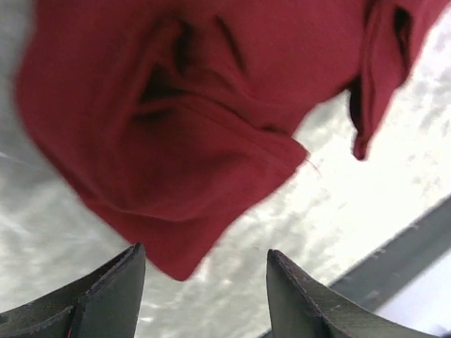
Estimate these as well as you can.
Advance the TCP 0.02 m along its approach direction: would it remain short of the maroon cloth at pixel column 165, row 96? yes
